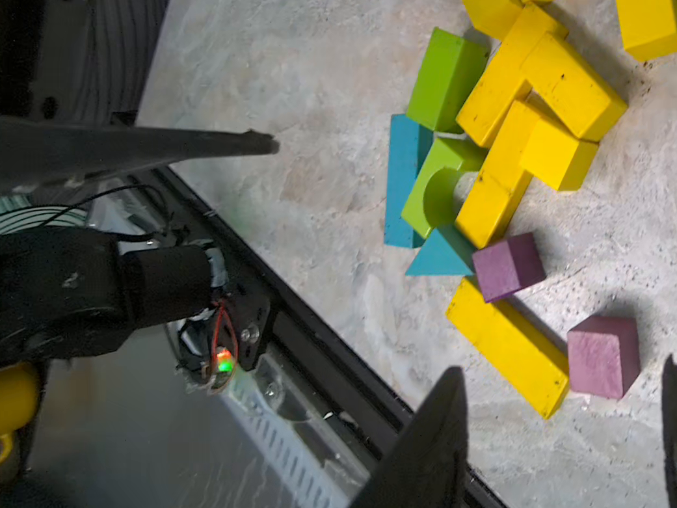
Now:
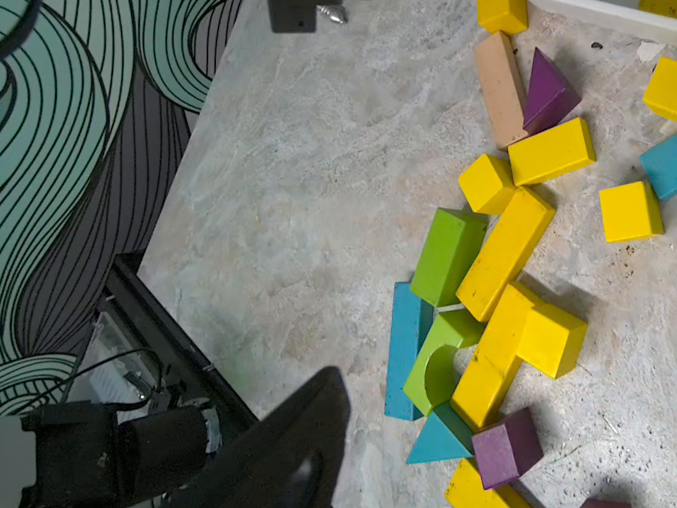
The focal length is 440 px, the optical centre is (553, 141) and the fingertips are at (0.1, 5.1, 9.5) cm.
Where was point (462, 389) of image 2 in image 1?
[464, 214]
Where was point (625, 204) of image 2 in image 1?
[645, 3]
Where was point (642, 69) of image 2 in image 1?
out of view
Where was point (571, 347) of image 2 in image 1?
[580, 161]
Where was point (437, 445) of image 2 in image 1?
[436, 260]
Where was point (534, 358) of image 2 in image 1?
[541, 168]
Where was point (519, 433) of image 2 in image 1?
[522, 253]
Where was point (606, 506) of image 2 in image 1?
[610, 320]
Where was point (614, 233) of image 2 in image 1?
[631, 38]
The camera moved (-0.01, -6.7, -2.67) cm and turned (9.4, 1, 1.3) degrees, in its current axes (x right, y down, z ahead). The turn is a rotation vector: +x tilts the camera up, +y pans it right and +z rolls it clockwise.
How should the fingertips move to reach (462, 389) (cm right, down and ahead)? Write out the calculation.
Same point in image 1: (464, 214)
Lens distortion: small, but non-square pixels can throw off triangulation
Estimated depth ≈ 30.2 cm
Right of the camera ≈ -6.3 cm
Down from the camera ≈ 16.0 cm
From the fingertips = (right, down, depth) - fingertips = (-6.3, 16.0, 30.2) - (0.1, 5.1, 9.5) = (-6.4, 10.9, 20.7) cm
Is that point where the fingertips would close? no
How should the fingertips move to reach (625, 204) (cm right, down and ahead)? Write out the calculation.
Same point in image 1: (645, 3)
Lens distortion: small, but non-square pixels can throw off triangulation
Estimated depth ≈ 26.8 cm
Right of the camera ≈ 4.4 cm
Down from the camera ≈ 3.6 cm
From the fingertips = (right, down, depth) - fingertips = (4.4, 3.6, 26.8) - (0.1, 5.1, 9.5) = (4.3, -1.5, 17.3) cm
Is that point where the fingertips would close? no
